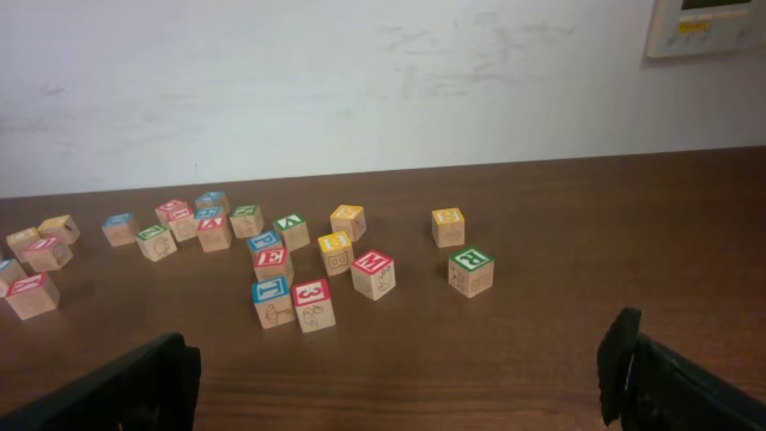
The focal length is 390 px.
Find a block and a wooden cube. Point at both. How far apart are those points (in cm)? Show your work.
Block: at (472, 263), depth: about 34.6 cm
Wooden cube: at (312, 301), depth: about 32.8 cm
Offset across the image: about 14.2 cm
Depth offset = 34.6 - 32.8 = 1.8 cm
Total distance = sqrt(offset across the image^2 + depth offset^2) = sqrt(14.2^2 + 1.8^2) = 14.3 cm
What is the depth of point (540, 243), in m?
0.42
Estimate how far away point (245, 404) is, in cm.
28.0
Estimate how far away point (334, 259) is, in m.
0.40
